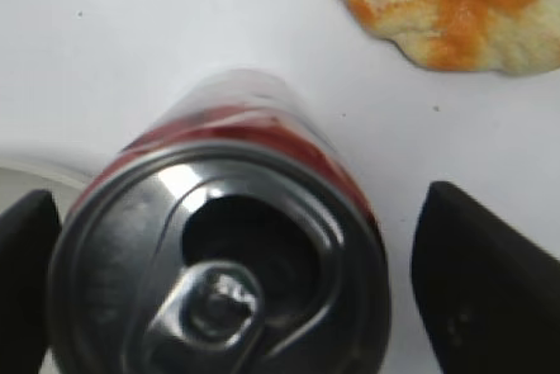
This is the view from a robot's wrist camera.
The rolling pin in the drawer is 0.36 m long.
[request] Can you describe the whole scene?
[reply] An opened drink can with red sides and a silver top stands on a white surface, between two dark gripper fingers. A piece of browned, bread-like food is partly visible at the top right, and a pale curved rim shows at the left. A few small specks are scattered on the surface.
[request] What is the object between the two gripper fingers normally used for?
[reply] It is normally used for holding a drink.
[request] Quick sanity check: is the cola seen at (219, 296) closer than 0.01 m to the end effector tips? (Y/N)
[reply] N
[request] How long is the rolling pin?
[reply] The rolling pin is 0.36 m long.
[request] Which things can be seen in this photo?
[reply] There is an opened red and silver drink can, part of a browned, bread-like piece of food, a pale curved rim, a white surface and two dark gripper fingers.
